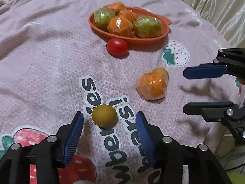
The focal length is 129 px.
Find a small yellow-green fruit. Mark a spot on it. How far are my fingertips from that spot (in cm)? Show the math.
Where the fingertips would meet: at (108, 117), depth ≈ 13.1 cm
Small yellow-green fruit: at (104, 119), depth ≈ 12.7 cm
Forward = object depth - fingertip depth = 12.7 - 13.1 = -0.4 cm
Right of the fingertips ≈ -0.4 cm
Down from the fingertips ≈ 0.1 cm
Straight-line distance = √(forward² + right² + down²) = √((-0.4)² + (-0.4)² + 0.1²) = 0.6 cm
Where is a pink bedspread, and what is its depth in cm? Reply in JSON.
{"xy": [25, 67], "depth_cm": 15.6}
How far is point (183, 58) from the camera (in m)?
0.209
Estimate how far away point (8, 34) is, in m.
0.168
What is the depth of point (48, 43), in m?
0.188
